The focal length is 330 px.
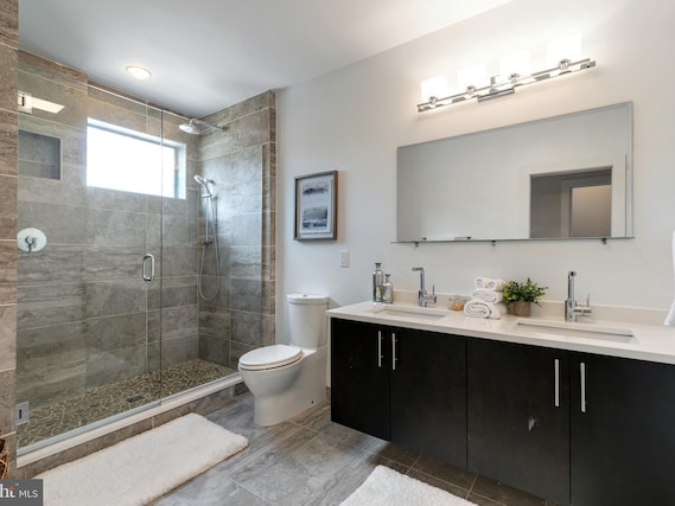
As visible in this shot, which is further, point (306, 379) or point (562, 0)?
point (306, 379)

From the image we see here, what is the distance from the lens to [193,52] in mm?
2331

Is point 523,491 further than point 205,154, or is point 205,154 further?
point 205,154

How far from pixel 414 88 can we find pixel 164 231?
2.39 meters

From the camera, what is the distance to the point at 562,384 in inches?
50.7

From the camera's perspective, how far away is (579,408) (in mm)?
1257

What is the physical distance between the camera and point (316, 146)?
105 inches

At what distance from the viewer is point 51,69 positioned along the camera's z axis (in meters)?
2.38

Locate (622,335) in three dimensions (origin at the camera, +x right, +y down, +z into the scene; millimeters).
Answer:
(1285, 374, 1464)

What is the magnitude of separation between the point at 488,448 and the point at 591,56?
197cm

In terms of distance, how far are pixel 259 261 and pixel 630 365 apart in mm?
2492

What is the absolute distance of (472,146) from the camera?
6.43ft

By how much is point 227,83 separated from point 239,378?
2448 mm

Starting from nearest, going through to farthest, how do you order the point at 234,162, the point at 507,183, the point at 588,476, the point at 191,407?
the point at 588,476 < the point at 507,183 < the point at 191,407 < the point at 234,162

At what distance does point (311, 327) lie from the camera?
2481 mm

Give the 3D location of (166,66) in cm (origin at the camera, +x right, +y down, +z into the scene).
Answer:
(-131, -142, 251)

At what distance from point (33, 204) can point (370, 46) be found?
8.26 ft

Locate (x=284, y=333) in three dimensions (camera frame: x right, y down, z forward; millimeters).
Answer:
(-467, 705, 2866)

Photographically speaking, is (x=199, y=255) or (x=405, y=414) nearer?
(x=405, y=414)

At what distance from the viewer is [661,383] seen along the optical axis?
112cm

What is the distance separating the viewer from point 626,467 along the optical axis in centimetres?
117

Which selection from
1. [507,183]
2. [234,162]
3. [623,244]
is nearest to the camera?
[623,244]

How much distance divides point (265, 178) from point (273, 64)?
88 cm
